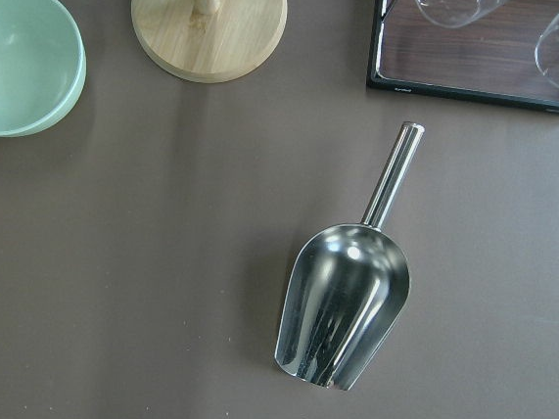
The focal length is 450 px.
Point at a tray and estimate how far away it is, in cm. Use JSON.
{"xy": [481, 62], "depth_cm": 43.6}
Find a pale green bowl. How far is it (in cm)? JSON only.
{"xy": [13, 59], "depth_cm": 42.1}
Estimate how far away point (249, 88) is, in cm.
43.4
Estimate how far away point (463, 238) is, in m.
0.419
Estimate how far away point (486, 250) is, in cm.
41.7
